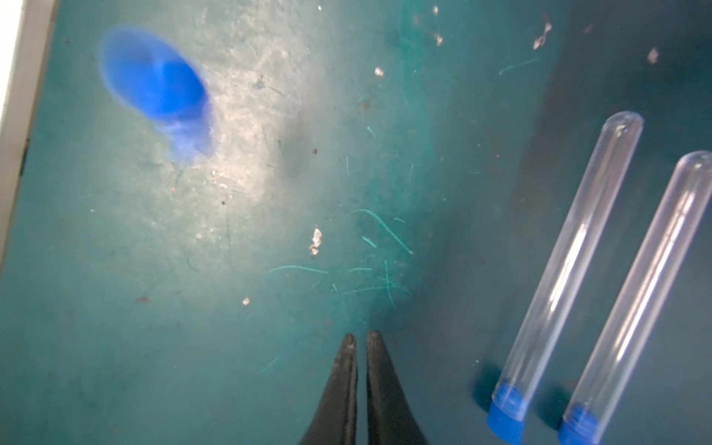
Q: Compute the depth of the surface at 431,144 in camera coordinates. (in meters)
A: 0.119
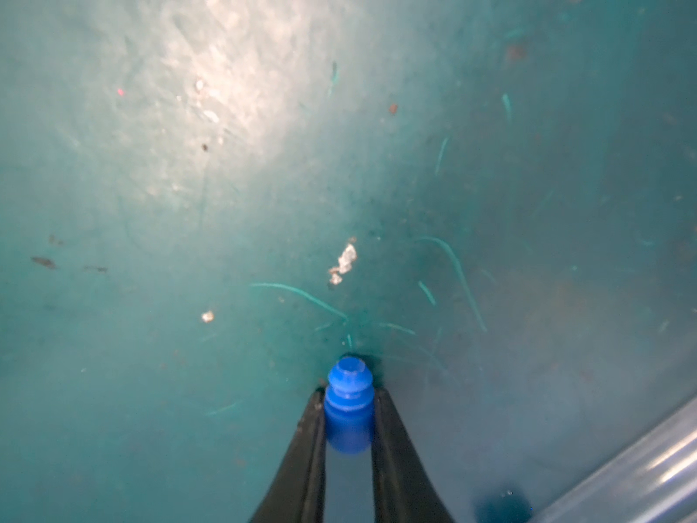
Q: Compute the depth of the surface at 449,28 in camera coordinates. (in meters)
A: 0.065
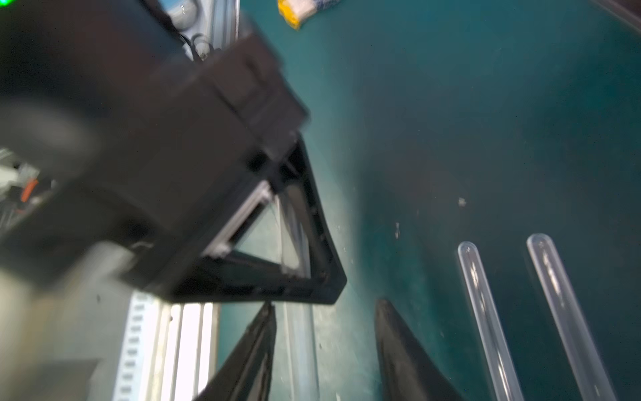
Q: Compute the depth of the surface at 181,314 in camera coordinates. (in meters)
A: 0.263
